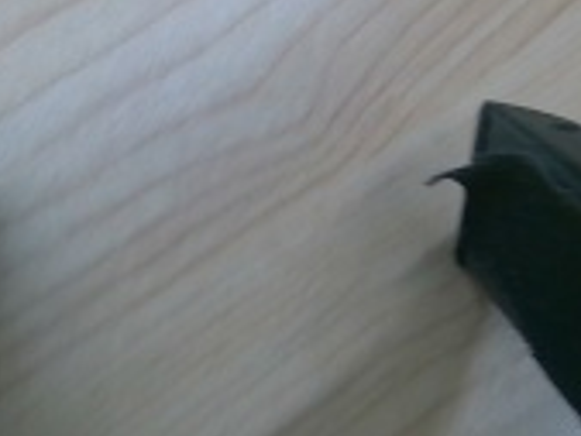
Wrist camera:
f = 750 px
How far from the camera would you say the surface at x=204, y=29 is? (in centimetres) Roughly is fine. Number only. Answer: 12
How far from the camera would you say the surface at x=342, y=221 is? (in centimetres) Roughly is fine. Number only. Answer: 11
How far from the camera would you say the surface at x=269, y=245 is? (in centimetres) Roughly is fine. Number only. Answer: 11
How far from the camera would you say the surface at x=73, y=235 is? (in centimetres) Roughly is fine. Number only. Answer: 10
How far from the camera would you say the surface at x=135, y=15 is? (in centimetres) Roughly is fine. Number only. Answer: 12
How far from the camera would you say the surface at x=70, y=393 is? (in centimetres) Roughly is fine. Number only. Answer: 10
